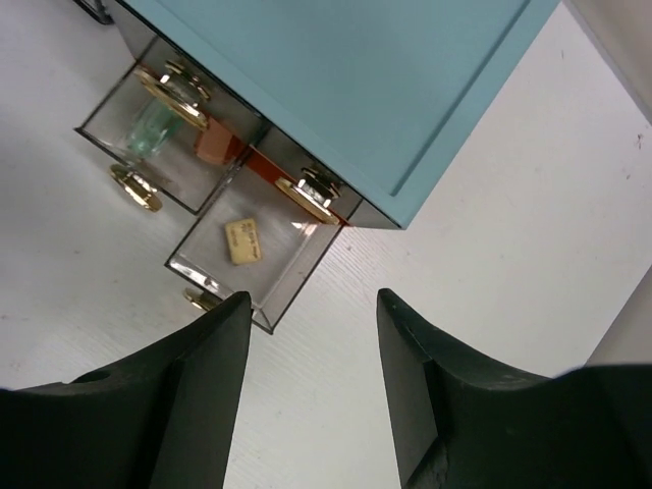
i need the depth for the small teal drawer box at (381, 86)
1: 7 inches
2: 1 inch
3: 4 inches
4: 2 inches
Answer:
1
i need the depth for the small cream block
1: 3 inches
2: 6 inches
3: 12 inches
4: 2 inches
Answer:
3
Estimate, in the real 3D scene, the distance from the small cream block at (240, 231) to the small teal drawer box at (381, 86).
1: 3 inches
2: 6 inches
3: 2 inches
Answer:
2
